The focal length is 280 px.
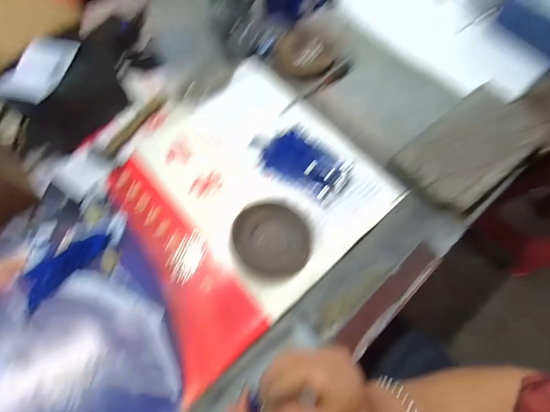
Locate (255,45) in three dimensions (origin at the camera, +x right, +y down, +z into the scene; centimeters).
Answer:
(-3.8, -30.9, 53.7)

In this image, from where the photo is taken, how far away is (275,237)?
415mm

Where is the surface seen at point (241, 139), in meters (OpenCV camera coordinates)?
(-0.057, -0.115, 0.480)

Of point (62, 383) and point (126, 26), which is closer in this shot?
point (62, 383)

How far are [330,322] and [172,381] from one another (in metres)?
0.210

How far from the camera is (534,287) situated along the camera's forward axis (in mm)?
1232

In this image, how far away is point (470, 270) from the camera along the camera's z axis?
1.076 metres

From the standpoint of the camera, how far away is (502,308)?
1.026 meters

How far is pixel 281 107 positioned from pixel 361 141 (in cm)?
15.7

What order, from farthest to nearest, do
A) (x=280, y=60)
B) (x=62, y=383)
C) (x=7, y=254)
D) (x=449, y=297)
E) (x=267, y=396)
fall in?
(x=449, y=297)
(x=280, y=60)
(x=7, y=254)
(x=62, y=383)
(x=267, y=396)

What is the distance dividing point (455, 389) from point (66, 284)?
0.526 meters

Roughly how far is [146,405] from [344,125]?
503 mm

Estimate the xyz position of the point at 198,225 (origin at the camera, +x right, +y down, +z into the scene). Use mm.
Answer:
(-115, 29, 421)

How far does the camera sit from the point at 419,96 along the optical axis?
511 mm

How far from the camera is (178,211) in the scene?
432mm

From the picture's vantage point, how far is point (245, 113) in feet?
1.681

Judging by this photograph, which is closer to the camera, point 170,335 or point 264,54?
point 170,335

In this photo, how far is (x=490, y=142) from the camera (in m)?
0.453

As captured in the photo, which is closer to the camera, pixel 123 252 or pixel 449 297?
pixel 123 252

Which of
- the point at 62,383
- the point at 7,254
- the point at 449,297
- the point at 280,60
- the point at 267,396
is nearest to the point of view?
the point at 267,396

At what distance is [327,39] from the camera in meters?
0.565

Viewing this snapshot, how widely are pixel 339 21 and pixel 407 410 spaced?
0.672 meters

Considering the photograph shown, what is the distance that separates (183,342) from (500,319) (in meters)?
1.199
